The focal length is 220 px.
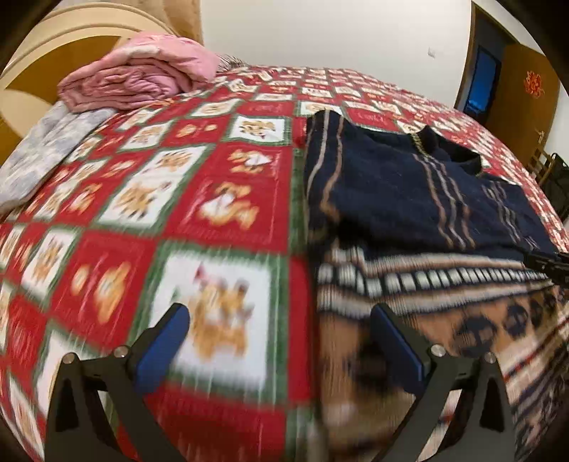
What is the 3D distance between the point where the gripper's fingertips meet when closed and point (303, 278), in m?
0.02

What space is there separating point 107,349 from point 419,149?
39.9 centimetres

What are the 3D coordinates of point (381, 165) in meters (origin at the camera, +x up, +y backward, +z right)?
(0.080, -0.199, 0.108)

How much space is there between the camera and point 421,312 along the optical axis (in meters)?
0.11

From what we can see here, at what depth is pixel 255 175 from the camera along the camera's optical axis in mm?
207

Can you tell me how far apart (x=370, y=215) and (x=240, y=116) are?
28.4 cm

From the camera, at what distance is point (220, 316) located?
11.8 centimetres

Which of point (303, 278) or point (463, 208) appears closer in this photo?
point (303, 278)

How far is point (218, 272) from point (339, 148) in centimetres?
17.1

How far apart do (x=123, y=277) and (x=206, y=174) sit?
0.13 meters

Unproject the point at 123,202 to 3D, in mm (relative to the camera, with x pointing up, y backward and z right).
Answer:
(40, -175, -155)

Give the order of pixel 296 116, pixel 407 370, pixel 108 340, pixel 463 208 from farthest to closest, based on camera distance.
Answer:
pixel 296 116, pixel 463 208, pixel 108 340, pixel 407 370

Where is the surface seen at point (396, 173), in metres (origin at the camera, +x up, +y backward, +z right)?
(0.070, -0.191, 0.121)

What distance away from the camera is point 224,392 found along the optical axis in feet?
0.30

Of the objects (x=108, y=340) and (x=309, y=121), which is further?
(x=309, y=121)

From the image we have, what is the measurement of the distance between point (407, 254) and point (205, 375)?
0.15 meters

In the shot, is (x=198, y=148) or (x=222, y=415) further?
(x=198, y=148)

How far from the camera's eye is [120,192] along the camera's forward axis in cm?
18.7

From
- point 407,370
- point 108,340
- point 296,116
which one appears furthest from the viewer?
point 296,116

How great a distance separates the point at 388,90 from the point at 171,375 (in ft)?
3.51

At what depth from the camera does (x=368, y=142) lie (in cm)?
22.4

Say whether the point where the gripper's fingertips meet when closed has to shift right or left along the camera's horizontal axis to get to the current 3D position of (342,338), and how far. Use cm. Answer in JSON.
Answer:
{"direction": "right", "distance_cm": 3.3}

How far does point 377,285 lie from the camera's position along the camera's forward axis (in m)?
0.12

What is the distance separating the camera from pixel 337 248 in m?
0.13

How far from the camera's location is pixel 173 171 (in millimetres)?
211

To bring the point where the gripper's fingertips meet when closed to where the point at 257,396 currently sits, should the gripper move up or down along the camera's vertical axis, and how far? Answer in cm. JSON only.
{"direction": "down", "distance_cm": 4.4}

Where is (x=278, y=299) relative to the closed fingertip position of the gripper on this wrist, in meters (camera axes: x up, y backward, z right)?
(0.001, 0.004, 0.001)
